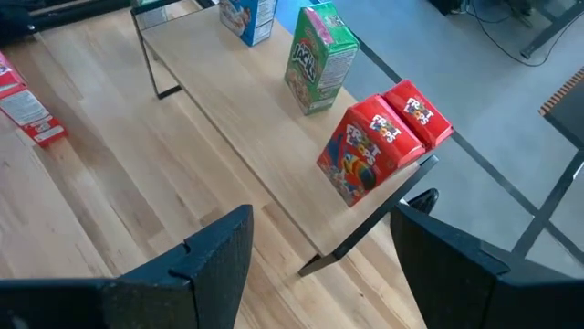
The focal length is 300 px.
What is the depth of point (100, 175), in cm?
46.1
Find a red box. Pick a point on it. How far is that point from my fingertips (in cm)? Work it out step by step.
Where the fingertips would meet: pixel (326, 216), depth: about 10.9 cm
Red box: pixel (374, 146), depth: about 28.3 cm
Ahead = object depth - fingertip depth = 28.3 - 10.9 = 17.4 cm
Right of the fingertips: about 6.3 cm
Down from the fingertips: about -3.6 cm
Straight-line distance = sqrt(ahead^2 + right^2 + down^2) = sqrt(17.4^2 + 6.3^2 + (-3.6)^2) = 18.9 cm
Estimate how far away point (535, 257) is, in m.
1.640
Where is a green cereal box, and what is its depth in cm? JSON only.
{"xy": [325, 45], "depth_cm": 31.5}
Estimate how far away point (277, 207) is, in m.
0.505
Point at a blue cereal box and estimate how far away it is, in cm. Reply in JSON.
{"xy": [246, 14], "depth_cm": 40.9}
